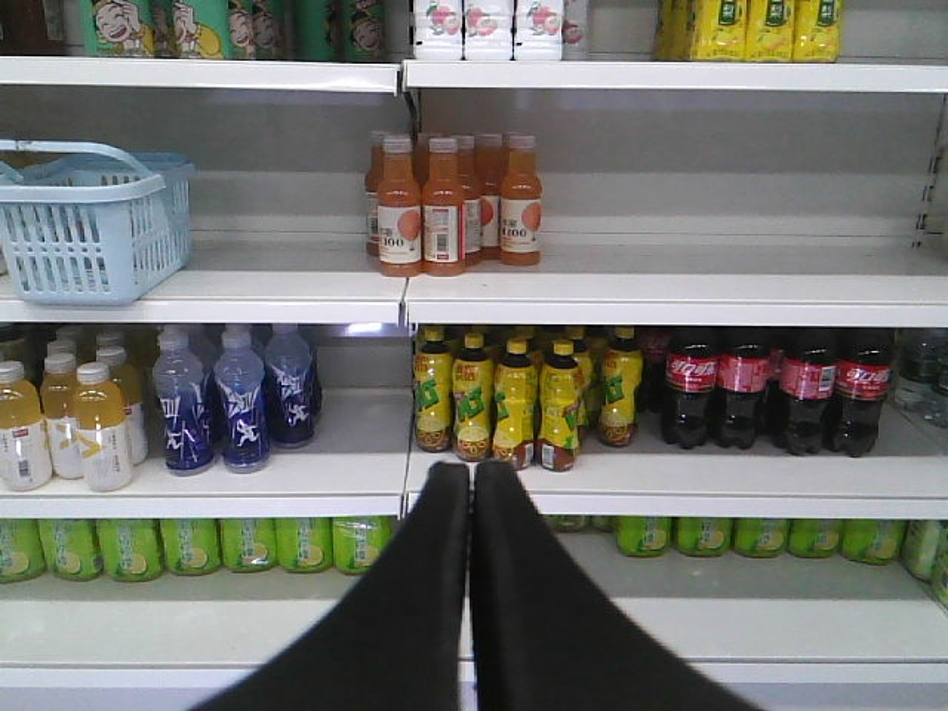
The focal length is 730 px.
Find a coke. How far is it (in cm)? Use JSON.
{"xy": [864, 366], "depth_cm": 112.5}
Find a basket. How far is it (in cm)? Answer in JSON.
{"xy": [94, 221], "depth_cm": 88.3}
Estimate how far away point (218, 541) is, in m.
1.288
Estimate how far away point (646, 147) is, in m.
1.253
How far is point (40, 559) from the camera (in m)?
1.270
